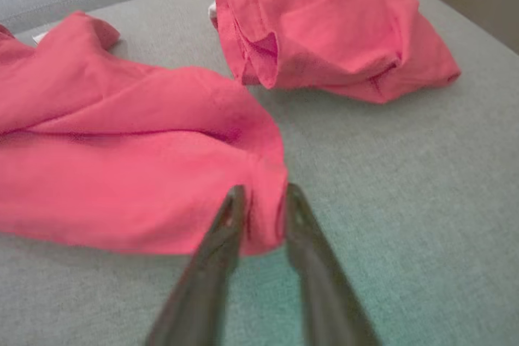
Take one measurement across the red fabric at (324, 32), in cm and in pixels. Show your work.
True size ≈ 16.2 cm
Edge pixels: (216, 19), (446, 47)
Apparent size = √((446 - 216)² + (47 - 19)²) = 232 px
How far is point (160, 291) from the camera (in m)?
0.14
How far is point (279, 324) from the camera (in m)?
0.12
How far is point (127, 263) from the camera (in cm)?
14.2
